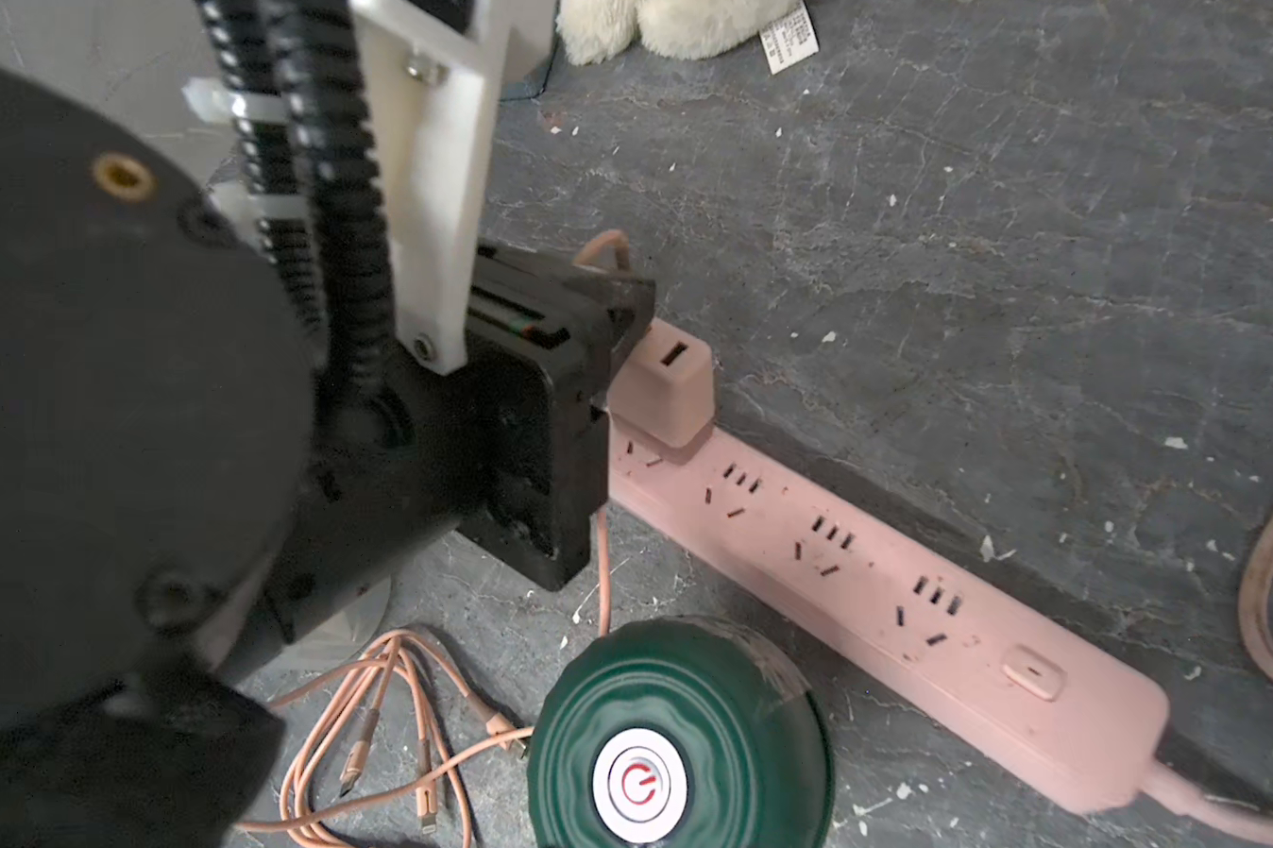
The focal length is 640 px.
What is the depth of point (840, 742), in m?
0.253
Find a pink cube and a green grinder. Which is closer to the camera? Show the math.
Pink cube: pixel (670, 379), depth ≈ 23.0 cm
Green grinder: pixel (723, 721), depth ≈ 16.1 cm
Comparison: 16.1 < 23.0
Closer to the camera: green grinder
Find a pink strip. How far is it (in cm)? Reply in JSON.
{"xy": [911, 595], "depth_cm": 21.9}
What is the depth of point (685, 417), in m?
0.244
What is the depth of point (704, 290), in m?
0.319
